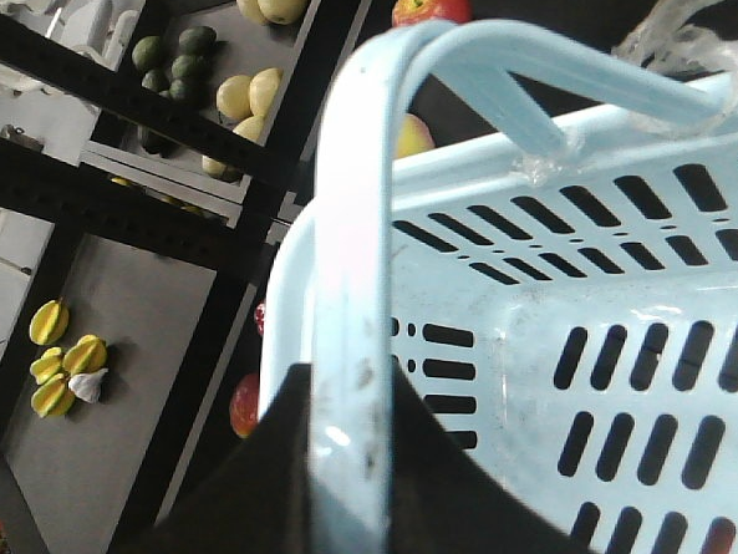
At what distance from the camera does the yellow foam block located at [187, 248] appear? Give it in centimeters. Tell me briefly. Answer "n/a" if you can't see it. n/a
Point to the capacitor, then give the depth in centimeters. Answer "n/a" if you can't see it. n/a
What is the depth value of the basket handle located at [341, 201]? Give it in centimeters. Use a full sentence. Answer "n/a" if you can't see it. Seen from the camera, the basket handle located at [341, 201] lies at a depth of 9.2 centimeters.
